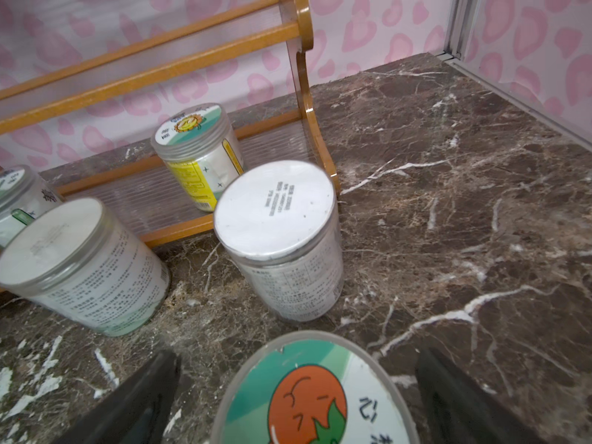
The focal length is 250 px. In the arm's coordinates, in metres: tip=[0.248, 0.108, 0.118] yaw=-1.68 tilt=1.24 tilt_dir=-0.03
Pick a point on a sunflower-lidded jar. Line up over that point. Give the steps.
Sunflower-lidded jar: at (194, 141)
Spot straight below the gripper: (334, 416)
Error right in the image ≈ -0.101 m
Error up in the image ≈ 0.192 m
Image right, in the arm's axes = (cos(yaw), sin(yaw)) = (cos(-1.68), sin(-1.68)) = (-0.109, -0.994)
Image up, in the arm's axes = (-sin(yaw), cos(yaw)) = (0.994, -0.109)
Move = error right * image right + error up * image up = -0.101 * (-0.109, -0.994) + 0.192 * (0.994, -0.109) = (0.202, 0.079) m
Target = tip + move = (0.248, 0.108) + (0.202, 0.079) = (0.450, 0.187) m
Length of the move = sqrt(0.202^2 + 0.079^2) = 0.217 m
Lined up to begin with (within 0.02 m)? 0.217 >= 0.02, so no
